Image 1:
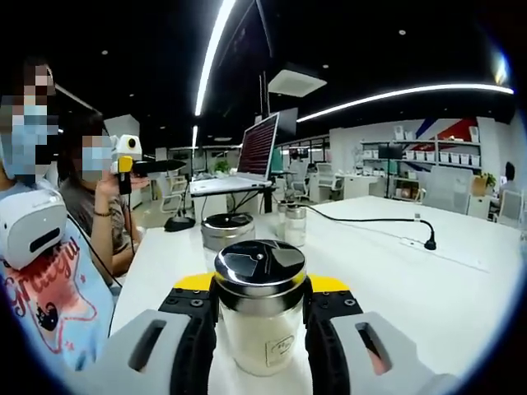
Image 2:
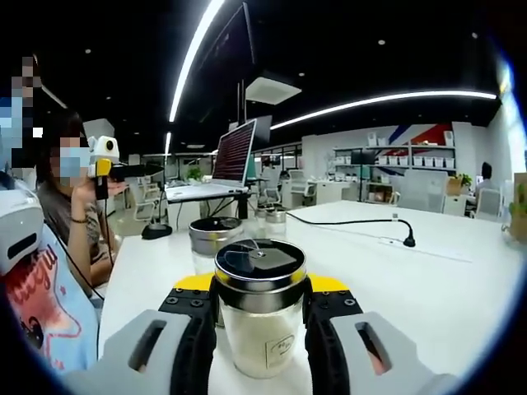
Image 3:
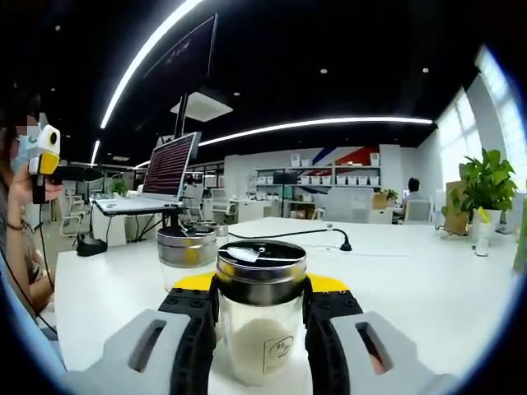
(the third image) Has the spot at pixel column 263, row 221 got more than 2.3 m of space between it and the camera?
No

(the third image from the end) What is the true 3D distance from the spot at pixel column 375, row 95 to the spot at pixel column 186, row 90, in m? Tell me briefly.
It comes to 3.99 m.

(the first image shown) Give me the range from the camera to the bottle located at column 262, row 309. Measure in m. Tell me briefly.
Around 0.08 m.

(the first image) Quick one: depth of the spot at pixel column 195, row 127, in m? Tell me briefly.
Approximately 4.81 m.

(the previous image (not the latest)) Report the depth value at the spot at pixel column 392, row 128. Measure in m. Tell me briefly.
3.76 m from the camera.

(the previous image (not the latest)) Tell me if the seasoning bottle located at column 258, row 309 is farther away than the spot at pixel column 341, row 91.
No

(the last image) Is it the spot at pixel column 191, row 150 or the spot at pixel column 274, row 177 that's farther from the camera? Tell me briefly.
The spot at pixel column 274, row 177.

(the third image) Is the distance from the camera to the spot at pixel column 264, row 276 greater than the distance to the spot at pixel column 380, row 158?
No

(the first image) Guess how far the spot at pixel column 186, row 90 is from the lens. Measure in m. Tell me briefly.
I'd say 2.88 m.

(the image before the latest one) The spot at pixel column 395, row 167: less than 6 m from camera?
Yes

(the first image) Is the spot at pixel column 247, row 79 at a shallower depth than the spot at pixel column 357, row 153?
Yes

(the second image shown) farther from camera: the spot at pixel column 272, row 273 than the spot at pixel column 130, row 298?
No

